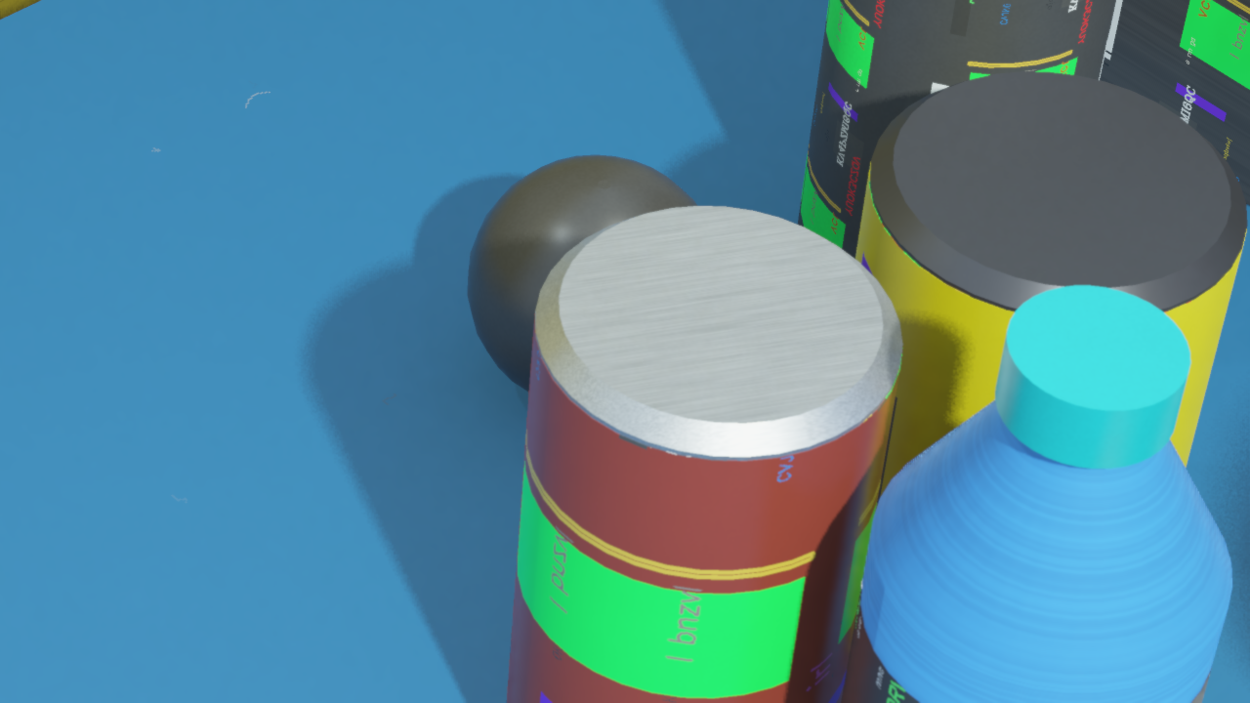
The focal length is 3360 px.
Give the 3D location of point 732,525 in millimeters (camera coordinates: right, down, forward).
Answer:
(19, 31, 588)

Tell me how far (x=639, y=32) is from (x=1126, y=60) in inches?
4.87

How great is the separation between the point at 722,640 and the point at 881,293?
69 millimetres

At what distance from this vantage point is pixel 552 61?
0.847m

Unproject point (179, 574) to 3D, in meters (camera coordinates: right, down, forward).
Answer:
(-0.094, 0.047, 0.708)

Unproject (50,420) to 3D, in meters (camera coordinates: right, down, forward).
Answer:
(-0.127, 0.015, 0.739)

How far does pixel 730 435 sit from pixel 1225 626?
0.185 metres

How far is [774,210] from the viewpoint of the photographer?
81.0 centimetres

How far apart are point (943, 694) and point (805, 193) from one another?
235 millimetres

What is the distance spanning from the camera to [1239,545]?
0.737 m

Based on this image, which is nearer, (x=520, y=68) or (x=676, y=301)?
(x=676, y=301)

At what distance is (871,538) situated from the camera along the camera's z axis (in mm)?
577

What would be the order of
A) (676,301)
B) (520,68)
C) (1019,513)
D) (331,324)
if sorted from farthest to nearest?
1. (520,68)
2. (331,324)
3. (676,301)
4. (1019,513)

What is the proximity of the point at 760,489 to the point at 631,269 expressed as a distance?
0.050 meters

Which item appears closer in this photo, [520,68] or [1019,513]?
[1019,513]

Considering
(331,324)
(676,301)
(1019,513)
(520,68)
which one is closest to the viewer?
(1019,513)

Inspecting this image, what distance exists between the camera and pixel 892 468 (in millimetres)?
671

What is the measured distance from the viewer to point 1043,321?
0.548 meters

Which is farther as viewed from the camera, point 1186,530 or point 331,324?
point 331,324

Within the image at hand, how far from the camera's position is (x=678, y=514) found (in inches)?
23.10

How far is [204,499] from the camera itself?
0.725 metres

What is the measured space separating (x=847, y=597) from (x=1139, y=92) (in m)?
0.254

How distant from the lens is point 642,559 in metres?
0.597
